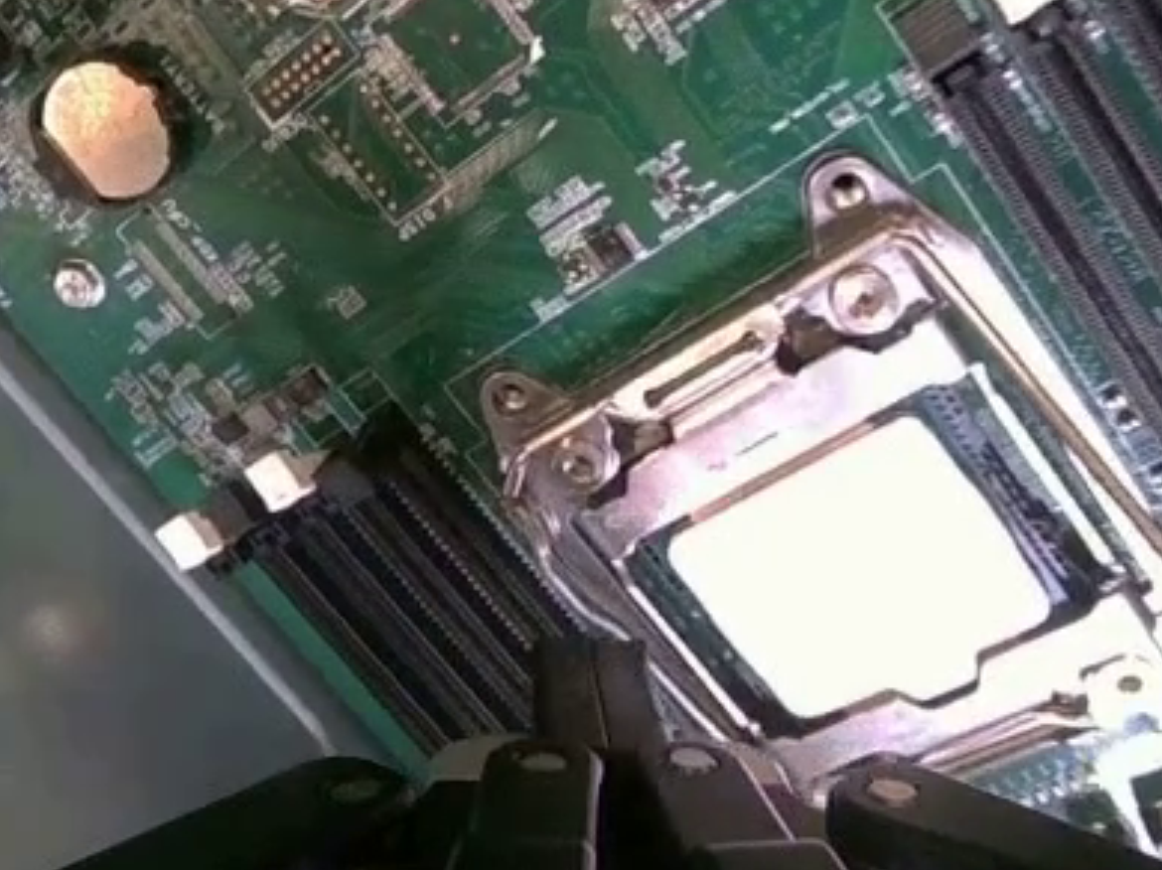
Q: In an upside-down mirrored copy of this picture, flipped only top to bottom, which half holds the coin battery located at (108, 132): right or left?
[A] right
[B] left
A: B
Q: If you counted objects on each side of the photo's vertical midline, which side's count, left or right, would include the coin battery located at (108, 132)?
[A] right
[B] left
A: B
